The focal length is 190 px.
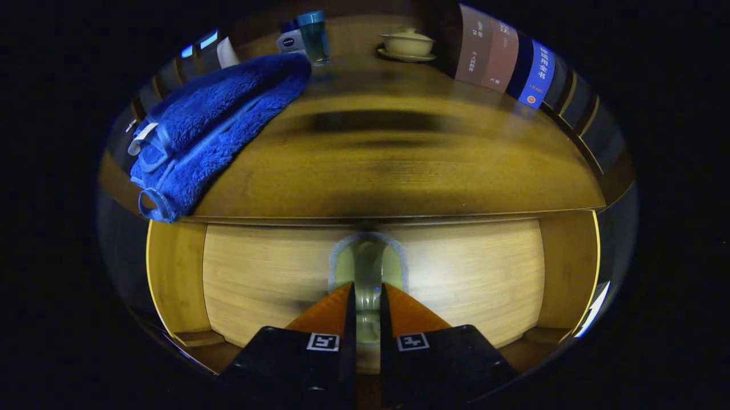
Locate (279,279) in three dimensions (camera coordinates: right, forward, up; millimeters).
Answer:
(-103, 183, -88)

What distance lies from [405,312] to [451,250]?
0.389ft

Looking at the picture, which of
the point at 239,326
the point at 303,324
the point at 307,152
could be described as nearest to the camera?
the point at 303,324

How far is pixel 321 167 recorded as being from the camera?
3.65 inches

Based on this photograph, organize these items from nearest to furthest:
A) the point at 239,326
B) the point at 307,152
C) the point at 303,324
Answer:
the point at 303,324
the point at 307,152
the point at 239,326

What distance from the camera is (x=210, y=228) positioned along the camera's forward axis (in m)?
0.21

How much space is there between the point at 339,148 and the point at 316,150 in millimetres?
13

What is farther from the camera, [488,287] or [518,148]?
[488,287]

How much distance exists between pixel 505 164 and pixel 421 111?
70mm

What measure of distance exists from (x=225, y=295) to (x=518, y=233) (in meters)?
0.41

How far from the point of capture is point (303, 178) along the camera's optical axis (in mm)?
91

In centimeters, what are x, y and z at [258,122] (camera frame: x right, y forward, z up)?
(-8.1, 10.2, 7.5)

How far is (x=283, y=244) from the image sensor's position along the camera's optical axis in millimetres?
199

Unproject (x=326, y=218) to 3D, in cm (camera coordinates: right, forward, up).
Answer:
(-2.0, 8.4, -0.3)

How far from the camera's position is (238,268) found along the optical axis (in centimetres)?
18.7

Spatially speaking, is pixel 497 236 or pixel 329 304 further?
pixel 497 236

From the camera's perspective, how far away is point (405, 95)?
11.9 centimetres

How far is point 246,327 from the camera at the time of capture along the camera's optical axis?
0.15m

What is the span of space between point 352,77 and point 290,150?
4.86 inches

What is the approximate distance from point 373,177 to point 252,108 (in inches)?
4.35

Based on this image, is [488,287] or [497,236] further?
[497,236]

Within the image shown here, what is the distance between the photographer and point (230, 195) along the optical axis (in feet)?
0.29

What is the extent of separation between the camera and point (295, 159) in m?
0.10
